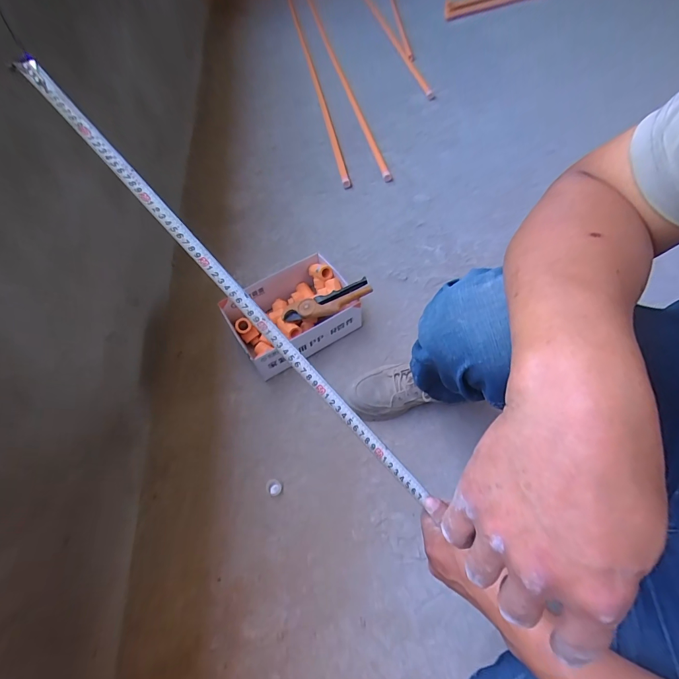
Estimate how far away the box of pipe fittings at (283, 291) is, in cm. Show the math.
Edges: (237, 342), (346, 282)
Actual span across the line of sight: about 30.1 cm
Span in the image = sqrt((346 - 237)^2 + (342 - 282)^2) = 124 px
Focal length: about 370 px
Distance from the camera = focal length * actual span / span in the image = 370 * 30.1 / 124 = 89.8 cm
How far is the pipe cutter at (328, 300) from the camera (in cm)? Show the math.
Edges: (285, 319), (371, 287)
Actual span across the line of sight: about 21.0 cm
Span in the image = sqrt((371 - 285)^2 + (319 - 287)^2) = 92 px
Distance from the camera = focal length * actual span / span in the image = 370 * 21.0 / 92 = 84.5 cm
